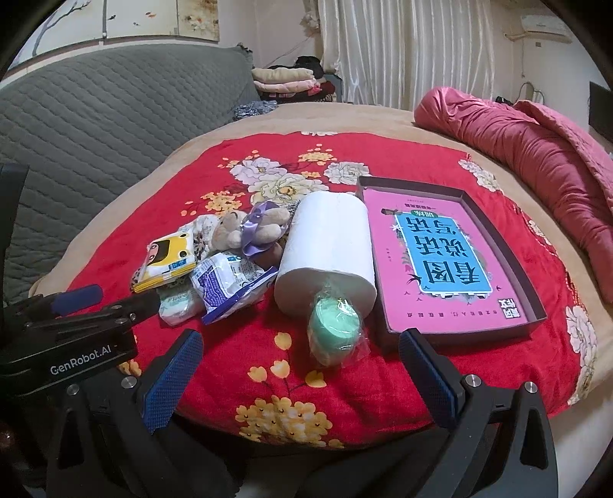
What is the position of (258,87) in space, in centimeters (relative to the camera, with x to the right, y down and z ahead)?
(-36.7, -143.9, 154.1)

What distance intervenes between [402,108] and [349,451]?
121.88 inches

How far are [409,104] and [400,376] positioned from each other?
10.000 feet

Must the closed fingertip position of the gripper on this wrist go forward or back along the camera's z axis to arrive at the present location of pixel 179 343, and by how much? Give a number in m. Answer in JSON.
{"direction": "back", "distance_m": 0.038}

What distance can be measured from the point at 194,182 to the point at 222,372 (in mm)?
452

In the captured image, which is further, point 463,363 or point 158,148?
point 158,148

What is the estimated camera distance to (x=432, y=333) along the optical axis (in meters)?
0.177

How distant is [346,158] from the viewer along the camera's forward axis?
21.75 inches

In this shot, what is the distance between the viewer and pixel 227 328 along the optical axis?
221 millimetres

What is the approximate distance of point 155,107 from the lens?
653mm

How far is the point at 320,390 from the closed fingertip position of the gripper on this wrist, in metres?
0.090

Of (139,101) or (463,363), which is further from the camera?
(139,101)

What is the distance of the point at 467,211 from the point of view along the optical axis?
363mm

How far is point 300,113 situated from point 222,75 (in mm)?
586

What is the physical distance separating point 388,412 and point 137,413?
7.24 inches

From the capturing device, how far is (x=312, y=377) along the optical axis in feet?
0.616

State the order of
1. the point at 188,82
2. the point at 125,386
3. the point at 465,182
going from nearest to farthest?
the point at 125,386
the point at 465,182
the point at 188,82

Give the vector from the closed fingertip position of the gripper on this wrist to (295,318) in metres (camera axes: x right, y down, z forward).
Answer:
(-0.009, 0.019, 0.098)

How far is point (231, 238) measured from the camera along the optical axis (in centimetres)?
24.0

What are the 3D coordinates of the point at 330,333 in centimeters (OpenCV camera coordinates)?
(2.0, 5.2, 16.5)

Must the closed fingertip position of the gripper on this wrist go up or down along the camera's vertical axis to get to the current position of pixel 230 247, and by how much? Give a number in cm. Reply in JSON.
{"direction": "up", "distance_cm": 5.2}

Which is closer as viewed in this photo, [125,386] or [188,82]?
[125,386]

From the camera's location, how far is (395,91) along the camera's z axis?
82.16 inches

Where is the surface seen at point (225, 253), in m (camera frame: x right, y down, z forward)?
(-0.082, -0.009, 0.242)

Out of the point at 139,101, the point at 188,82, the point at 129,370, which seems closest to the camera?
the point at 129,370

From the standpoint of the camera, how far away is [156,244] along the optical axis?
0.258 m

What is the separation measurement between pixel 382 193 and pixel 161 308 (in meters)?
0.387
